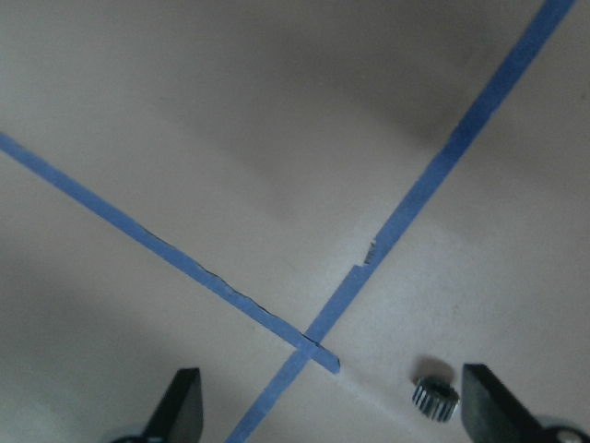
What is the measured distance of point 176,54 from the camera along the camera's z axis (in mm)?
226

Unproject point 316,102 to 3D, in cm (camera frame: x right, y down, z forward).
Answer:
(0.8, -6.0, 22.0)

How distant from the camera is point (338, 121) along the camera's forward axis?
22.1cm

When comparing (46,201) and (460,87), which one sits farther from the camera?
(46,201)

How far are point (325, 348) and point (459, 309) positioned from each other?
8.0cm

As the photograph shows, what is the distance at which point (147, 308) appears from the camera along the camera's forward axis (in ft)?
0.878

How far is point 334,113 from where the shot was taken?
22.0 centimetres

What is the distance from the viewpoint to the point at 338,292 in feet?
0.798

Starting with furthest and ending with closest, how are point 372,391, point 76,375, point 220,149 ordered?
point 76,375, point 372,391, point 220,149

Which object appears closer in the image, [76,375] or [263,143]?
[263,143]

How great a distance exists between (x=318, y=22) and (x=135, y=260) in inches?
6.76

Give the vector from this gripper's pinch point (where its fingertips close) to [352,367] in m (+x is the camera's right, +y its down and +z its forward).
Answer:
(0.020, 0.029, 0.094)

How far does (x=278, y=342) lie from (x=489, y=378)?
0.482ft

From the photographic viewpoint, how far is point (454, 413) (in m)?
0.250

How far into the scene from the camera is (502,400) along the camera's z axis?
0.119 meters

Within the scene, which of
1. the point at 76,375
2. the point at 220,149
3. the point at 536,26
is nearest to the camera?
the point at 536,26

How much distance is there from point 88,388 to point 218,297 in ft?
0.402

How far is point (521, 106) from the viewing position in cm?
20.4

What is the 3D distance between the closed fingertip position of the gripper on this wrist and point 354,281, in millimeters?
86

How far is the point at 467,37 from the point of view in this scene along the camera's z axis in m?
0.201

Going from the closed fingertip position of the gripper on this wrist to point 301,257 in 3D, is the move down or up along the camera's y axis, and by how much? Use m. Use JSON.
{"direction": "up", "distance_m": 0.038}

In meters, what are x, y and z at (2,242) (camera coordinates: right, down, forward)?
(-0.193, 0.015, 0.274)

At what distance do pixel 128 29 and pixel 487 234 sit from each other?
0.218 m

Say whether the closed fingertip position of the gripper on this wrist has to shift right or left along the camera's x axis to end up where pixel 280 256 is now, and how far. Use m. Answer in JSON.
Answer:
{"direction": "left", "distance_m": 0.022}

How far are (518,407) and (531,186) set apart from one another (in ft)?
0.430

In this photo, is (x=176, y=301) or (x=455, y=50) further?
(x=176, y=301)

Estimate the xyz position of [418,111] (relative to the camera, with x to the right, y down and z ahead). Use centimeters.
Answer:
(5.9, -5.4, 21.3)
